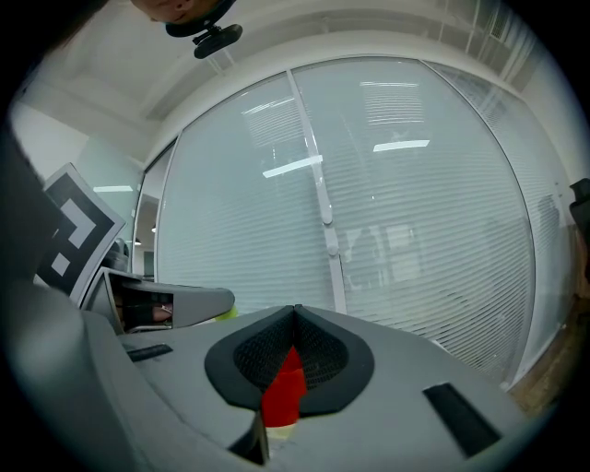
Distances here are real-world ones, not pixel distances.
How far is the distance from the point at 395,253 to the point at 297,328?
1.277ft

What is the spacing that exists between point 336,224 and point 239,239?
0.357 m

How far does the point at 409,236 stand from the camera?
347 millimetres

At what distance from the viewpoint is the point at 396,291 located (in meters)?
0.338

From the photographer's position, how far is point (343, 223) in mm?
409

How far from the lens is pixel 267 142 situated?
1.792ft

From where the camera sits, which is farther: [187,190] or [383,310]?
[187,190]

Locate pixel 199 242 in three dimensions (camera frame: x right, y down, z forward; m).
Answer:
(-0.445, 0.030, 0.573)

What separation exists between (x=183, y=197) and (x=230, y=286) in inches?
23.90

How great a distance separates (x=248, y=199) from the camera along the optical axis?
524mm

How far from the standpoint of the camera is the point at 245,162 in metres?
0.563

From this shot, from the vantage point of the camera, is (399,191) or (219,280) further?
(219,280)

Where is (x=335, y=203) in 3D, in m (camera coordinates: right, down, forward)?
(0.125, -0.105, 0.424)

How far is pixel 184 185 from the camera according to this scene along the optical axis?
2.264 feet

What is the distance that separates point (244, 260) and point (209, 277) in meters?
0.204

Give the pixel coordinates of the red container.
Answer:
[283,395]

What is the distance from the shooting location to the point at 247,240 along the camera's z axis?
498mm

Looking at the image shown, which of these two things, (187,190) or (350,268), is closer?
(350,268)
